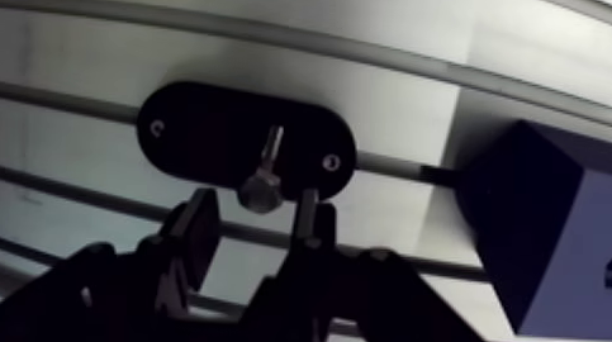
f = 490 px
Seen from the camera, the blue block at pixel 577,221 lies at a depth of 156 millimetres.
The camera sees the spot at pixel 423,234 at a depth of 239 millimetres.
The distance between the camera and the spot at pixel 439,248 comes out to 241 millimetres.
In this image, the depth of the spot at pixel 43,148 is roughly 238 millimetres.
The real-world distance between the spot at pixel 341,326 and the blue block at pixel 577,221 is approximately 151 millimetres.
